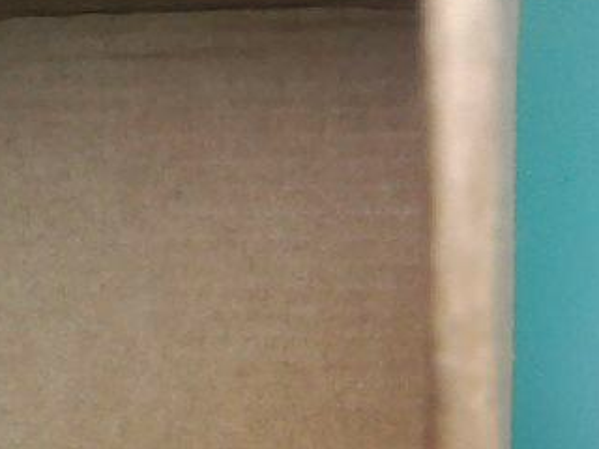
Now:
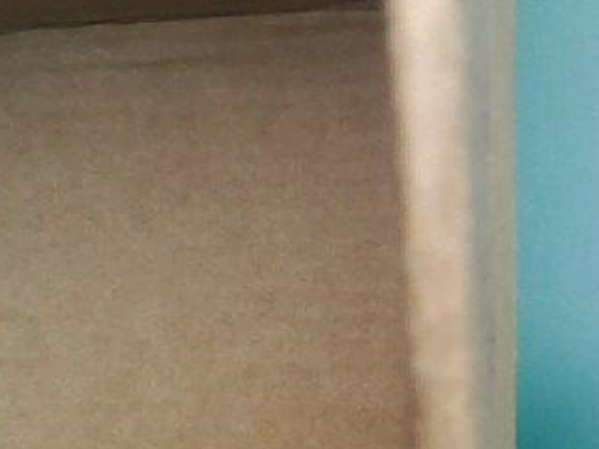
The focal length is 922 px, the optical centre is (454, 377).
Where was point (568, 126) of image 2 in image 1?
out of view
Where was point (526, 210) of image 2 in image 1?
out of view
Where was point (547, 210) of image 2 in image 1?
out of view
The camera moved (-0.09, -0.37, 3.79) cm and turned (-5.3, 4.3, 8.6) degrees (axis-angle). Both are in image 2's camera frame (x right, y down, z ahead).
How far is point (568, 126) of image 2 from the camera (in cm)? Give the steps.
Same point in image 1: out of view, so can't triangulate
Depth ≈ 33.2 cm
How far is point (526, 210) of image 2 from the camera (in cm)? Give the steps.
Same point in image 1: out of view, so can't triangulate
Depth ≈ 33.0 cm
